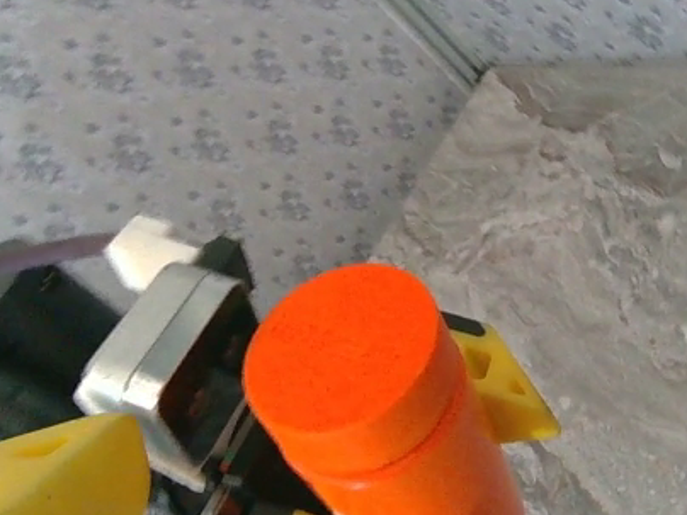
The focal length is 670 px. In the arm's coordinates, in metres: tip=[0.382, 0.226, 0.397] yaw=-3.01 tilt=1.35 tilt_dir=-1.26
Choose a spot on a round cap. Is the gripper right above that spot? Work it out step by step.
Round cap: at (356, 371)
Where the gripper would land: below the image
Error right in the image ≈ -0.039 m
Error up in the image ≈ 0.038 m
Image right, in the arm's axes = (cos(yaw), sin(yaw)) = (cos(-3.01), sin(-3.01)) = (-0.991, -0.131)
Image up, in the arm's axes = (-sin(yaw), cos(yaw)) = (0.131, -0.991)
Move = error right · image right + error up · image up = -0.039 · (-0.991, -0.131) + 0.038 · (0.131, -0.991) = (0.044, -0.033) m
New position = tip + move = (0.382, 0.226) + (0.044, -0.033) = (0.426, 0.193) m
Length of the move = √(0.044² + (-0.033)²) = 0.055 m
Lined up (within 0.02 m)? 0.055 ≥ 0.02, so no
